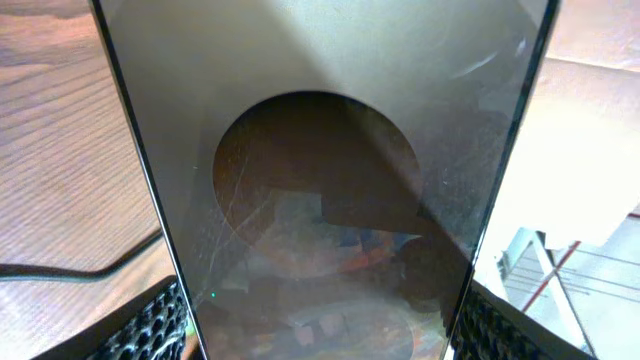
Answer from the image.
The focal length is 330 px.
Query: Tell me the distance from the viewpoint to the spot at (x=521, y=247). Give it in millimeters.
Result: 2321 mm
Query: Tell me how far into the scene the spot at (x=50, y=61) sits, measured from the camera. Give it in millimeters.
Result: 160 mm
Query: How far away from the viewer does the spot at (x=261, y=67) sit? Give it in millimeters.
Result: 65 mm
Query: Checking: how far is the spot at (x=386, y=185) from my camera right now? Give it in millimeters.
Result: 76 mm
